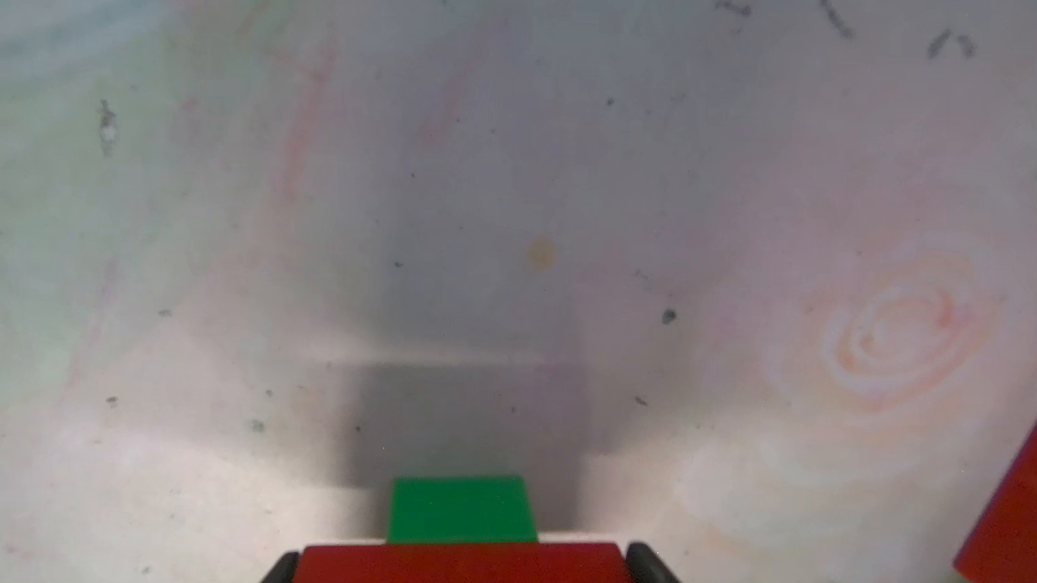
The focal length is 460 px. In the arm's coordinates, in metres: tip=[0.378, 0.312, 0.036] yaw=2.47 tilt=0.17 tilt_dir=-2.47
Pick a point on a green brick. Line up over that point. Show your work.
Green brick: at (461, 511)
Going straight down, the gripper lands at: (455, 565)
Error right in the picture ≈ 0.002 m
Error up in the picture ≈ 0.004 m
Picture right, in the arm's axes = (cos(yaw), sin(yaw)) = (cos(2.47), sin(2.47)) = (-0.783, 0.622)
Picture up, in the arm's axes = (-sin(yaw), cos(yaw)) = (-0.622, -0.783)
Move = error right × picture right + error up × picture up = 0.002 × (-0.783, 0.622) + 0.004 × (-0.622, -0.783) = (-0.004, -0.002) m
Target = tip + move = (0.378, 0.312) + (-0.004, -0.002) = (0.374, 0.310) m
Distance to move = √((-0.004)² + (-0.002)²) = 0.004 m
Lined up before the move (within 0.02 m)? 0.004 < 0.02, so yes
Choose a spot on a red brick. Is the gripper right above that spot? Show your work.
Red brick: at (456, 581)
Going straight down, the gripper lands at: (455, 565)
Error right in the picture ≈ 0.000 m
Error up in the picture ≈ 0.009 m (measured parallel to the ground, though from here the point appears below the landing spot)
Picture right, in the arm's axes = (cos(yaw), sin(yaw)) = (cos(2.47), sin(2.47)) = (-0.783, 0.622)
Picture up, in the arm's axes = (-sin(yaw), cos(yaw)) = (-0.622, -0.783)
Move = error right × picture right + error up × picture up = 0.000 × (-0.783, 0.622) + 0.009 × (-0.622, -0.783) = (-0.006, -0.007) m
Target = tip + move = (0.378, 0.312) + (-0.006, -0.007) = (0.372, 0.305) m
Distance to move = √((-0.006)² + (-0.007)²) = 0.009 m
Lined up (within 0.02 m)? 0.009 < 0.02, so yes
